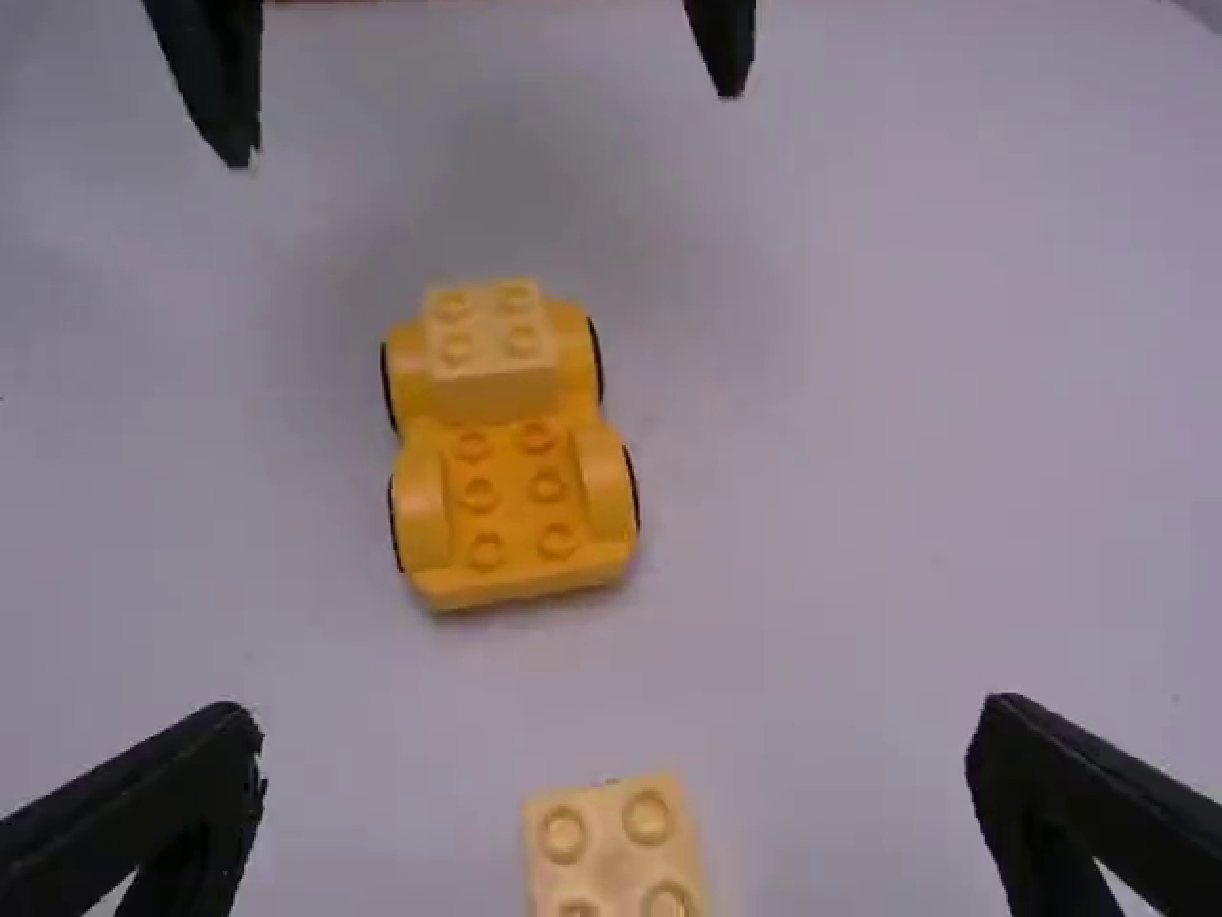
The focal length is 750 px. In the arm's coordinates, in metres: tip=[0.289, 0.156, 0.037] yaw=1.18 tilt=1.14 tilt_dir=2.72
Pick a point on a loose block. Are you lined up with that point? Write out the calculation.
Loose block: pixel (615, 849)
Going straight down, the gripper lands at: (605, 844)
Offset right in the picture ≈ 0.002 m
Offset up in the picture ≈ -0.001 m
Picture right, in the arm's axes = (cos(yaw), sin(yaw)) = (cos(1.18), sin(1.18)) = (0.381, 0.925)
Picture up, in the arm's axes = (-sin(yaw), cos(yaw)) = (-0.925, 0.381)
Move = offset right * picture right + offset up * picture up = 0.002 * (0.381, 0.925) + (-0.001) * (-0.925, 0.381) = (0.002, 0.001) m
New position = tip + move = (0.289, 0.156) + (0.002, 0.001) = (0.291, 0.157) m
Distance to move = sqrt(0.002^2 + 0.001^2) = 0.002 m
Lined up (within 0.02 m)? 0.002 < 0.02, so yes
